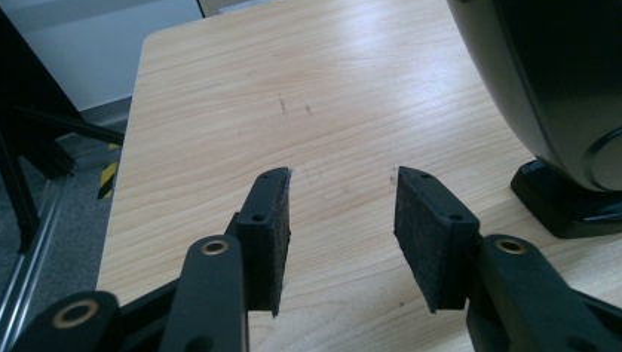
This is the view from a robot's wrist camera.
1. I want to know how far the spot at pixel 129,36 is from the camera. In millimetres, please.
~1252 millimetres
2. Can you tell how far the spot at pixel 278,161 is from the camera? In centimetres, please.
~24.8 centimetres
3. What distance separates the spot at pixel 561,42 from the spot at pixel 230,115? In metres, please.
~0.256 metres
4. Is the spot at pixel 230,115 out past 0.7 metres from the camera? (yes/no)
No
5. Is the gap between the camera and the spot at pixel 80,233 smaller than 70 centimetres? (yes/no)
No
